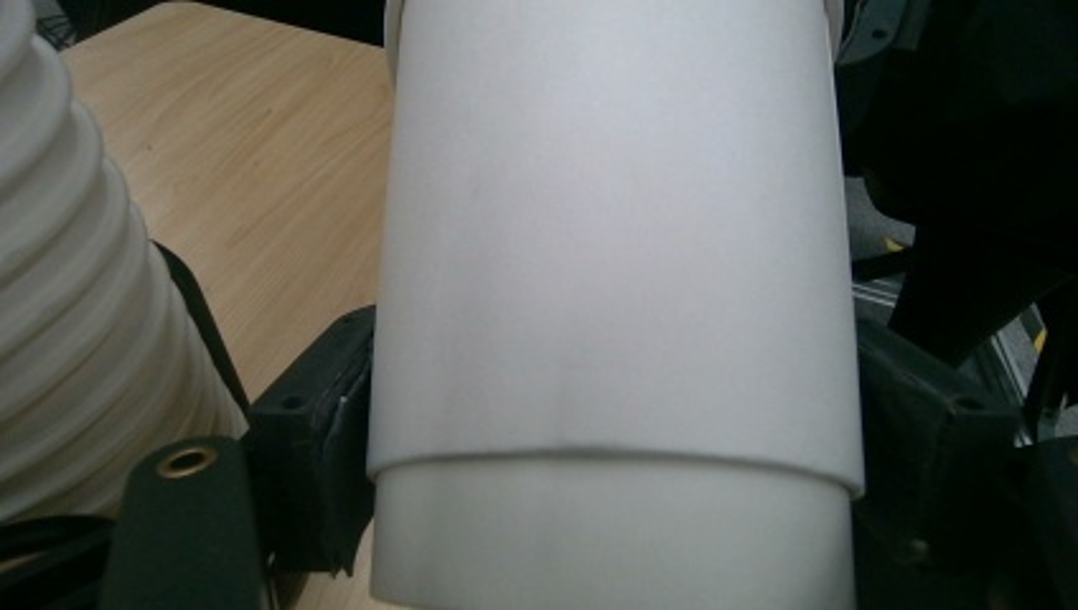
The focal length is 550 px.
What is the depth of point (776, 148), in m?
0.068
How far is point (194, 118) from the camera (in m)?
0.400
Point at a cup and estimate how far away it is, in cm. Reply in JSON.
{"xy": [608, 255], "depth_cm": 6.1}
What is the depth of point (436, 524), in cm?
6.1
